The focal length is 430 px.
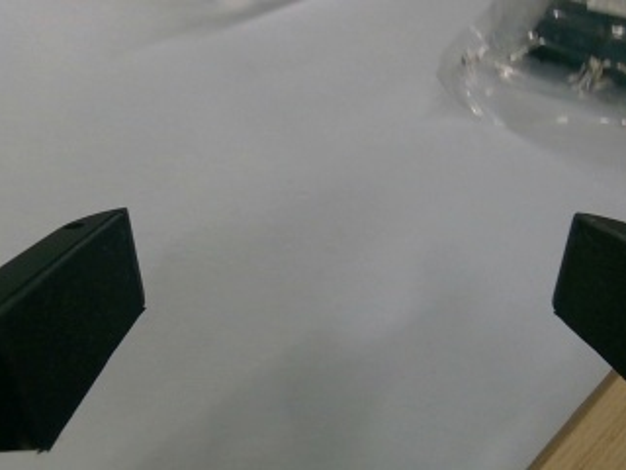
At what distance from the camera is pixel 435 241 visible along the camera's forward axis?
0.166 m

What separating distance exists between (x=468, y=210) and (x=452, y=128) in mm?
51

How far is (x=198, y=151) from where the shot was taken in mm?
196

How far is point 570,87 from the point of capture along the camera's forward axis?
0.709 feet

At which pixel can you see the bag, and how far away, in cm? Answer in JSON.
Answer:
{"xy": [611, 67], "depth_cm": 20.3}

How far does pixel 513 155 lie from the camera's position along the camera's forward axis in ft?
0.631

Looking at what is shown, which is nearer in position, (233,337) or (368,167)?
(233,337)

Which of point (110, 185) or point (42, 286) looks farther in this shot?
point (110, 185)

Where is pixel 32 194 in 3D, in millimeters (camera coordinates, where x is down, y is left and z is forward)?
(-17, 121, 183)

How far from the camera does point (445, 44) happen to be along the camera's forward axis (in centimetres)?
24.5

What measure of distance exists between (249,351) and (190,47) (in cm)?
18.7

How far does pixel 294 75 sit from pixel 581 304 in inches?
7.34

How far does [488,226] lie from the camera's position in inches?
6.69

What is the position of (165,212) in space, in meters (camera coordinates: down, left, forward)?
(-0.009, 0.061, 0.176)

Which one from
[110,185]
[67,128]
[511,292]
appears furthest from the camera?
[67,128]

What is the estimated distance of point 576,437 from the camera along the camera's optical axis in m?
0.125

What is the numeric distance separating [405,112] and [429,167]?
0.038 metres

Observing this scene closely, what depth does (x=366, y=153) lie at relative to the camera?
19.4cm
